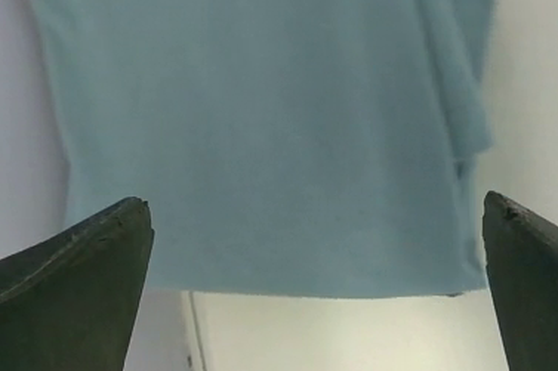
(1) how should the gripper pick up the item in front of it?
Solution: pinch it gently by an edge and lift slowly so it doesn't bunch up or slip.
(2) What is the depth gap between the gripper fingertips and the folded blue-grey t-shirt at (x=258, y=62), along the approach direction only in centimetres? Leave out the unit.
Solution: 13.9
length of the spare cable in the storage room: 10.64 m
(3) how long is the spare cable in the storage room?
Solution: the spare cable is 10.64 m long.
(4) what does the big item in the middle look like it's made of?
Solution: it looks like soft fabric, maybe cotton or something similar.
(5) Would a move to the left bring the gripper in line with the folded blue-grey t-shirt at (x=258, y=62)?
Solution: yes
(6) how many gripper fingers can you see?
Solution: two of them
